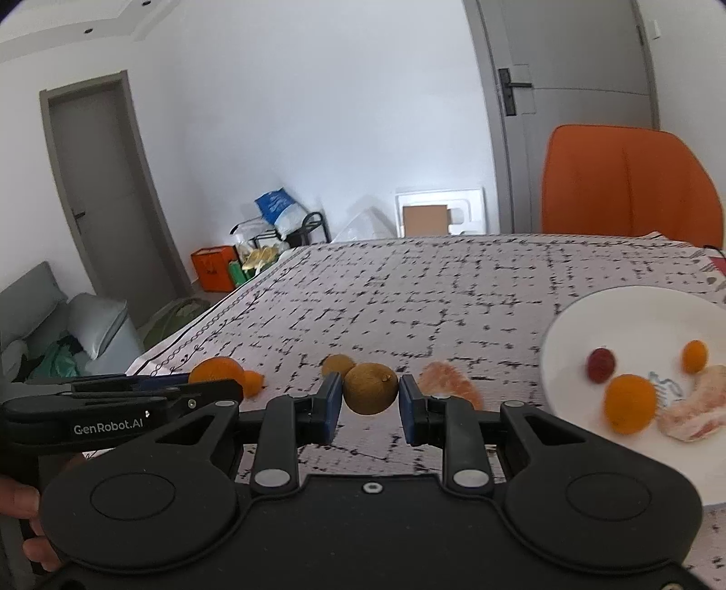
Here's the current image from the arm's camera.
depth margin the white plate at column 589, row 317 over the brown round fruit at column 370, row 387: 3.8 in
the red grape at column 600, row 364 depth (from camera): 7.6 in
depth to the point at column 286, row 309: 15.8 in
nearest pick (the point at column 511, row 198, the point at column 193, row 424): the point at column 193, row 424
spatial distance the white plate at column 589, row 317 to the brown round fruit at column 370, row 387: 7.7 in
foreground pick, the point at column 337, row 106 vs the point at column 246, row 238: the point at column 337, row 106
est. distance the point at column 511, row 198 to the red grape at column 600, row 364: 59.7 in
